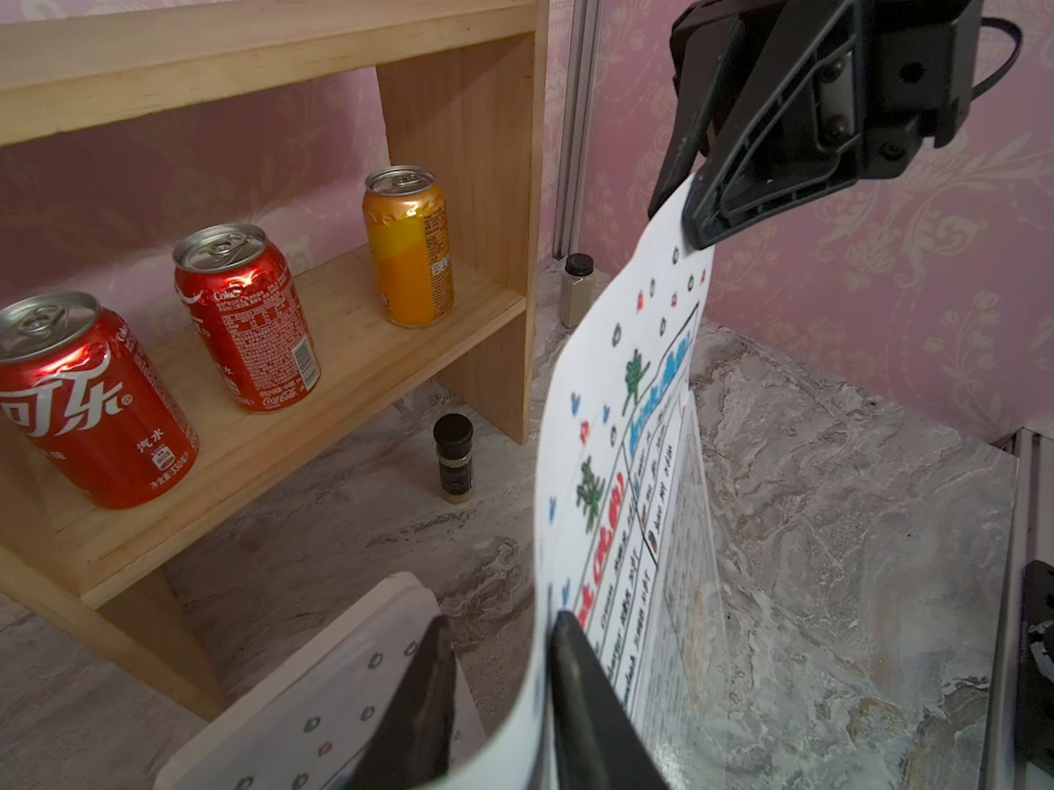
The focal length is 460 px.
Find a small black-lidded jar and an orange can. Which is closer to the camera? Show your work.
Small black-lidded jar: pixel (451, 431), depth ~ 47.8 cm
Orange can: pixel (401, 201), depth ~ 33.8 cm
Compare the depths: 33.8 < 47.8
Closer: orange can
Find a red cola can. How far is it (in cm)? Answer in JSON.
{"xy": [65, 371], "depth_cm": 22.5}
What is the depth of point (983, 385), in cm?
62.1
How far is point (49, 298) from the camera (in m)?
0.25
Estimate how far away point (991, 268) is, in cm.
56.0
